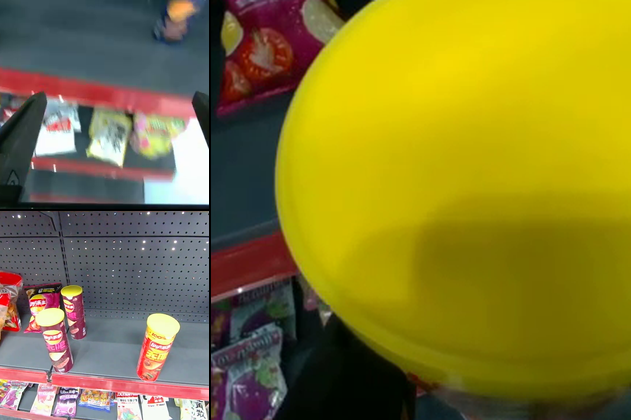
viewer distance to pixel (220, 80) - 0.53 m
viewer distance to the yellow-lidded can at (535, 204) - 0.06 m
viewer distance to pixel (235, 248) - 0.37 m
